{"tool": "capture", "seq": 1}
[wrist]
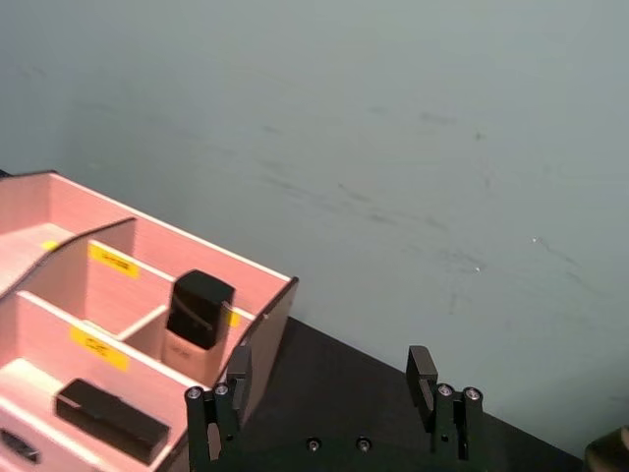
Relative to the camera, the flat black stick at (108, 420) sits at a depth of 24.7 cm.
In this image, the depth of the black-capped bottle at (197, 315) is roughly 26.1 cm.
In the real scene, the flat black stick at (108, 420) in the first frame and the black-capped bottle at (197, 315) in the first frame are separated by 8.5 cm, point to point.
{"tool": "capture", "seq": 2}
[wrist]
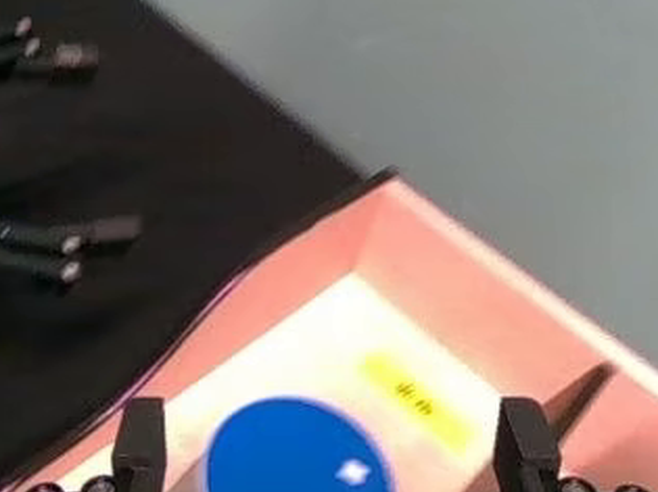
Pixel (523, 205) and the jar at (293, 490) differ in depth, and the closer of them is the jar at (293, 490).
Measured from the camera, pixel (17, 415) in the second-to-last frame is 20.8 cm away.
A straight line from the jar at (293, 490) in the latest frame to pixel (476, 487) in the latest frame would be 10.4 cm long.
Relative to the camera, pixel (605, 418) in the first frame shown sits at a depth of 42.3 cm.
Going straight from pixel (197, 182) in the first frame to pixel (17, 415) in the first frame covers 36.2 cm.
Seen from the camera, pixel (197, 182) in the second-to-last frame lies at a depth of 52.7 cm.
